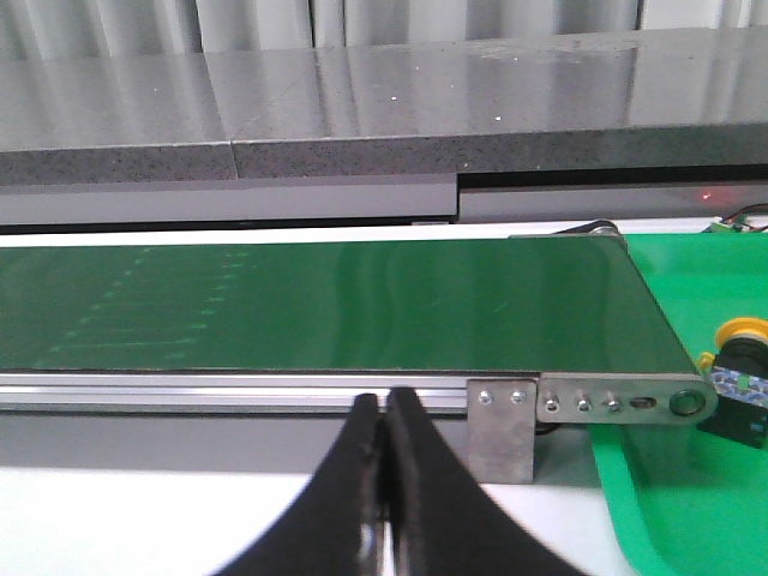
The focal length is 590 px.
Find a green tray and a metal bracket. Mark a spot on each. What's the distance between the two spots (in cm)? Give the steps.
Green tray: pixel (708, 504), depth ~ 28.8 cm
Metal bracket: pixel (502, 426), depth ~ 29.6 cm
Gap in the image plane ~ 10.4 cm
Depth gap = 29.6 - 28.8 = 0.8 cm
Total distance = sqrt(gap in the image plane**2 + depth gap**2) = sqrt(10.4**2 + 0.8**2) = 10.4 cm
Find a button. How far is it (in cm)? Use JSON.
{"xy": [741, 372], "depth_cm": 33.2}
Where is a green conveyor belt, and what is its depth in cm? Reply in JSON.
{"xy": [336, 306], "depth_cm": 35.3}
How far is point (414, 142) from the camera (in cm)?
55.9
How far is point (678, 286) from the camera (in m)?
0.47
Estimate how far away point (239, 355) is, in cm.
31.6
